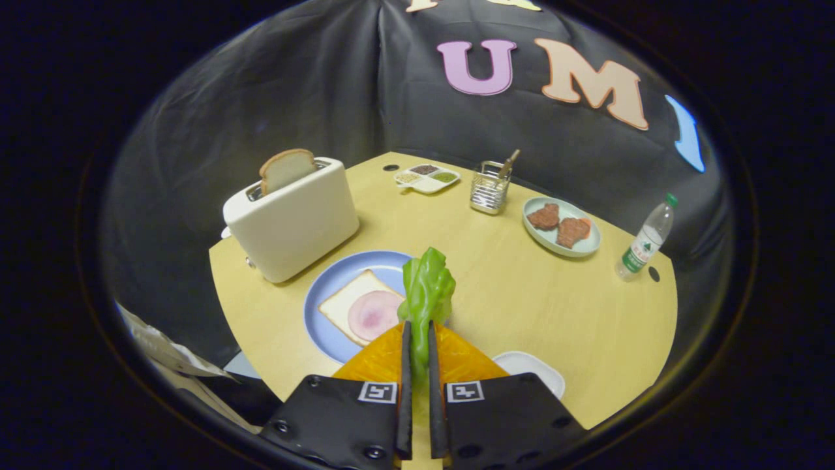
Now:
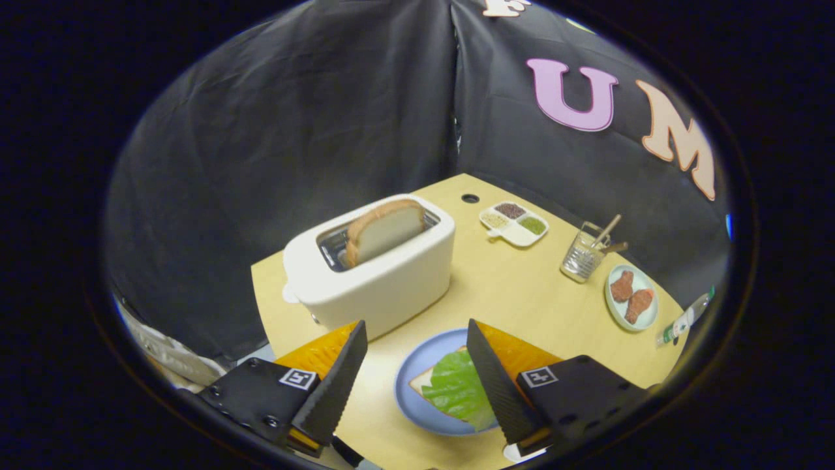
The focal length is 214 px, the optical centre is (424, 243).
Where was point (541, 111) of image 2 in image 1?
[450, 86]
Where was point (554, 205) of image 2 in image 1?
[475, 166]
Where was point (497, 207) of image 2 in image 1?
[412, 169]
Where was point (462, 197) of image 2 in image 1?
[383, 168]
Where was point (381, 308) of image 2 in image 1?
[291, 234]
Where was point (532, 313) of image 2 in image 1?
[441, 243]
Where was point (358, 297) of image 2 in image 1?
[269, 218]
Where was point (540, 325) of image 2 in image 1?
[450, 252]
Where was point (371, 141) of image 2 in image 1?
[305, 134]
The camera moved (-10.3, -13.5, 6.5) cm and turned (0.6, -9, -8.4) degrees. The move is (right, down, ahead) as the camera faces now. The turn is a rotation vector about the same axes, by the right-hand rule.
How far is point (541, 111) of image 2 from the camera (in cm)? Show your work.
Match in image 1: (450, 86)
Lens distortion: too large to triangulate
Depth ≈ 49.2 cm
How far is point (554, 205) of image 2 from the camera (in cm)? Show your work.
Match in image 1: (475, 166)
Lens distortion: too large to triangulate
Depth ≈ 65.8 cm
